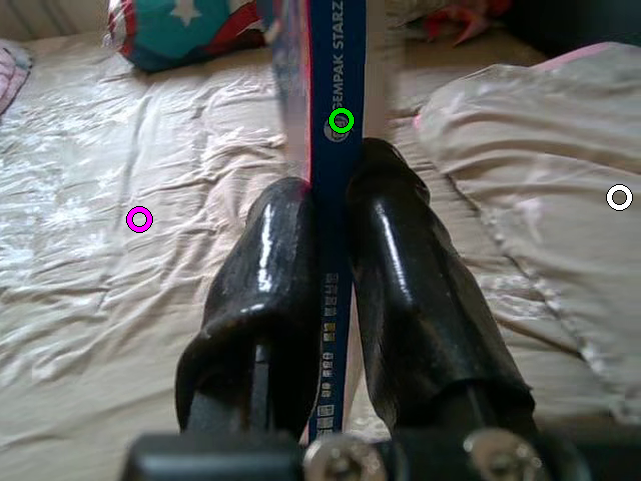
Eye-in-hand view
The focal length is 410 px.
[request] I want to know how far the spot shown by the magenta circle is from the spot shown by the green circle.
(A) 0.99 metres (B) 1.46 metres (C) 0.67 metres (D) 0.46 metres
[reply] C
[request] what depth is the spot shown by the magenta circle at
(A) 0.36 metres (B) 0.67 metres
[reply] B
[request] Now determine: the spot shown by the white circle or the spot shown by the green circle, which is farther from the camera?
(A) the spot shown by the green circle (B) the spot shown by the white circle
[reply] B
